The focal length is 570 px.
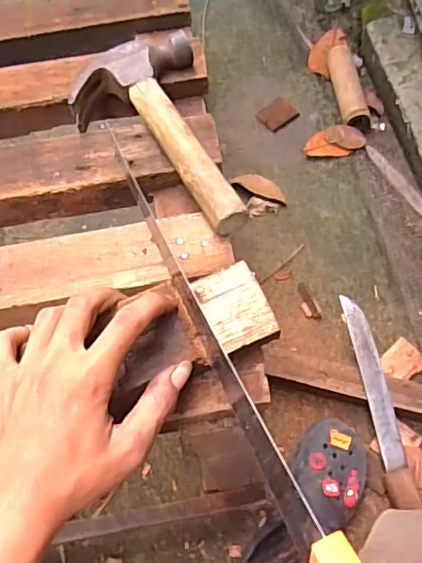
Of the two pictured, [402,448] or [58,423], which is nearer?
[58,423]

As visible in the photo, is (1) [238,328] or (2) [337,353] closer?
(1) [238,328]

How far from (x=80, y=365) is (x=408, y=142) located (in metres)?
0.848

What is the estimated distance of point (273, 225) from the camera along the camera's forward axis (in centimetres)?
96.5

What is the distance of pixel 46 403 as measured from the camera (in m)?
0.312

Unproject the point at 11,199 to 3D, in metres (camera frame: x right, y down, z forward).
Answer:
(-0.171, -0.070, 0.491)

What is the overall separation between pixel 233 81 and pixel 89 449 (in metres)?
0.978

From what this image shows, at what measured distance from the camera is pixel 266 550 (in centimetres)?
65.1

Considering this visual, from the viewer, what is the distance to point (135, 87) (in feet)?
1.633

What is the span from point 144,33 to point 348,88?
1.925ft

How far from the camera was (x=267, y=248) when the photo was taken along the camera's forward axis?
0.942 m

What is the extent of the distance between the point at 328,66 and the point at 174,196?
2.511 feet

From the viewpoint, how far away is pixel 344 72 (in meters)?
1.092

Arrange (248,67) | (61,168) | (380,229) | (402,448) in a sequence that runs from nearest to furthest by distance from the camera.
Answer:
(61,168), (402,448), (380,229), (248,67)

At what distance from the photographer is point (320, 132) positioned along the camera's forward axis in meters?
1.042

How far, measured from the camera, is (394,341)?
845mm

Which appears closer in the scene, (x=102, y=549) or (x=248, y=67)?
(x=102, y=549)

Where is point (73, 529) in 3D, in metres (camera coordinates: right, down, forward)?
(-0.168, 0.303, 0.689)

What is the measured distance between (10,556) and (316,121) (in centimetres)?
94.1

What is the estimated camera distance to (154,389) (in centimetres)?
34.0

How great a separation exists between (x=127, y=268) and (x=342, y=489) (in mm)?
432

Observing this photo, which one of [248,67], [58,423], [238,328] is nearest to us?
[58,423]

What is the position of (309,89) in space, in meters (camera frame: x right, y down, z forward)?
(0.193, -0.373, 1.107)
